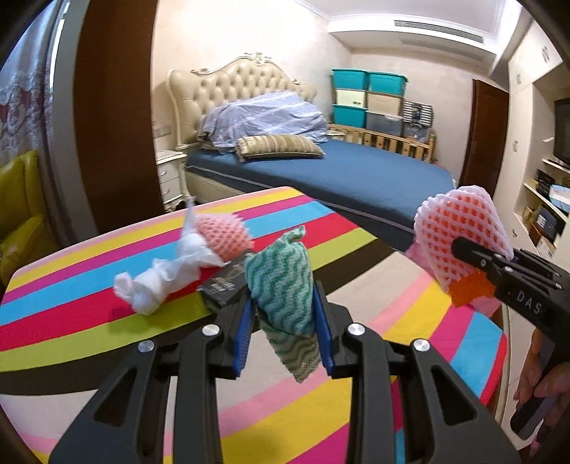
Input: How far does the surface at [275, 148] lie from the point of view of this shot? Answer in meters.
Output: 1.323 meters or so.
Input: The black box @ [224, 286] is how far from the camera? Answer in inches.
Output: Close to 8.6 inches.
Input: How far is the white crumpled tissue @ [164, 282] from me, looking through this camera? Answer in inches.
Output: Roughly 8.4 inches from the viewpoint.
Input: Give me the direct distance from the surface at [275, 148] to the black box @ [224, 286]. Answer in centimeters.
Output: About 125.6 centimeters, straight-line.
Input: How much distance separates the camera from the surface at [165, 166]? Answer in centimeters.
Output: That's 137.8 centimeters.
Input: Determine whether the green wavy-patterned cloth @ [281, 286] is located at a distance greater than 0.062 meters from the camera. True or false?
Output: True
